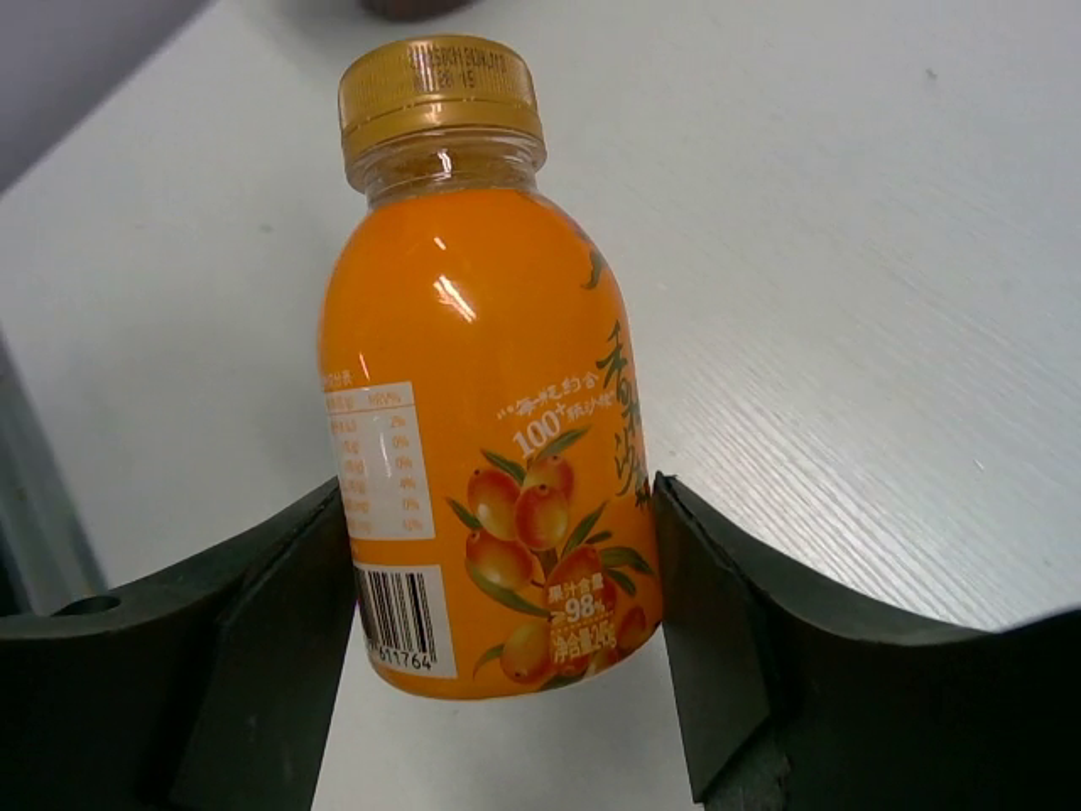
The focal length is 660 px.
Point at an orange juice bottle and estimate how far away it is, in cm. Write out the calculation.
Position in the image: (478, 359)
Edge pixels: (426, 39), (529, 692)
Size in the image = √((529 - 426)² + (692 - 39)²) = 661 px
Real size ≈ 11.5 cm
Distance from the camera = focal length · real size / size in the image = 660 · 11.5 / 661 = 11.5 cm
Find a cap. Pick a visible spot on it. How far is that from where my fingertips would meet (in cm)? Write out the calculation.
Where the fingertips would meet: at (512, 489), depth ≈ 14.9 cm
Cap: at (433, 83), depth ≈ 11.6 cm
Ahead = object depth - fingertip depth = 11.6 - 14.9 = -3.3 cm
Right of the fingertips ≈ -1.3 cm
Down from the fingertips ≈ -7.5 cm
Straight-line distance = √(ahead² + right² + down²) = √((-3.3)² + (-1.3)² + (-7.5)²) = 8.3 cm
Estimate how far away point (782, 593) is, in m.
0.082
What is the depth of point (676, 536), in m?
0.121
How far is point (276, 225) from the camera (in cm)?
45.3
